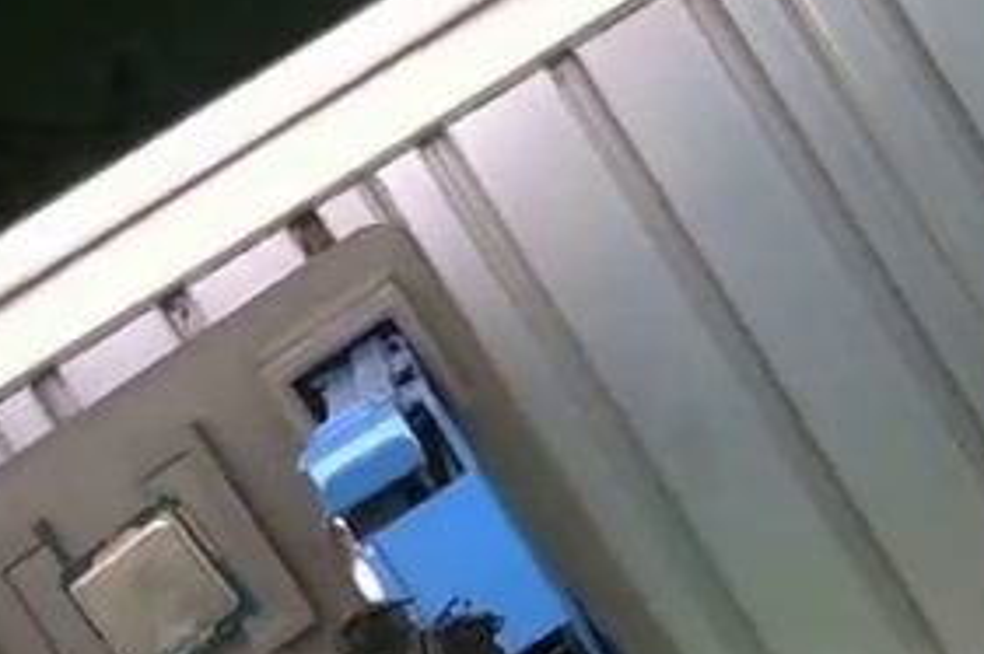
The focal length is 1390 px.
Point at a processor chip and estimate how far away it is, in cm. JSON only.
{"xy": [155, 596], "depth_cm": 34.2}
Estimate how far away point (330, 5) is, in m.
1.19
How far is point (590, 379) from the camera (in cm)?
36.3
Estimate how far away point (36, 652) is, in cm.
34.9
